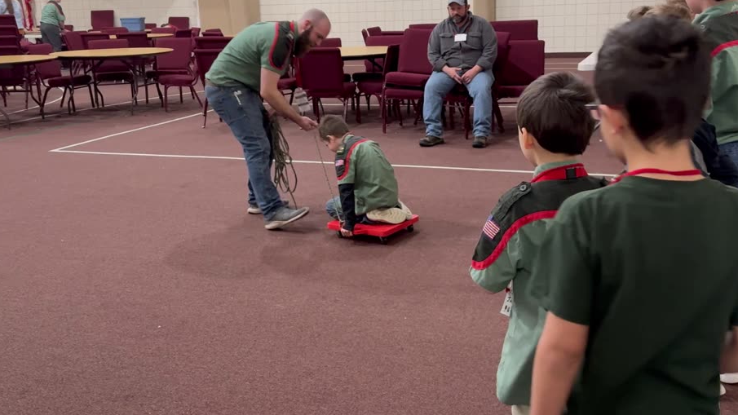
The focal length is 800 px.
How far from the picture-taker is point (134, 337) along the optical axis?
3279 millimetres

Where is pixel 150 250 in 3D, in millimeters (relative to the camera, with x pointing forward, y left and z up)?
(4387, 1199, -237)

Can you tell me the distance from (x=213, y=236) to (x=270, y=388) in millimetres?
1930

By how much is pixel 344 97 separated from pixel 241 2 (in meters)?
8.02

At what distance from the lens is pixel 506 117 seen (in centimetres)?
861

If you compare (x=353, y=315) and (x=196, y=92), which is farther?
(x=196, y=92)

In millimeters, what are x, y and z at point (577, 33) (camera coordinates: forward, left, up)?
(14048, -3659, 3047)

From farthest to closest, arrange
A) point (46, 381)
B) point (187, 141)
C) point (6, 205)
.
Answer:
point (187, 141) > point (6, 205) > point (46, 381)

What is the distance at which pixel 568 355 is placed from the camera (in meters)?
1.13

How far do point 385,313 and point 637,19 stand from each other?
2.47 meters

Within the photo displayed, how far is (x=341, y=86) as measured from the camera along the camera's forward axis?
8.10 metres

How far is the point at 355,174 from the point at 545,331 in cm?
326

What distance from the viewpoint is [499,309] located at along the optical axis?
3.46 m

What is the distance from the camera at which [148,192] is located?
5687 millimetres

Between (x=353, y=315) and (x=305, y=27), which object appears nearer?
(x=353, y=315)

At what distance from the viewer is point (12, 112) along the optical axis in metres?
10.3

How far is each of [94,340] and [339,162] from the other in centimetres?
165

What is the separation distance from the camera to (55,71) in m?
10.9

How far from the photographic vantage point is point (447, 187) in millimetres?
5540

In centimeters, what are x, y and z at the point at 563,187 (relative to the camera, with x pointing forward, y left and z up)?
(185, -45, 5)

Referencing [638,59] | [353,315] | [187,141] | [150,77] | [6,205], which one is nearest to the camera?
[638,59]

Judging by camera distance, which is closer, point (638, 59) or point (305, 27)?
point (638, 59)

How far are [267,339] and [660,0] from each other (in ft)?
40.3
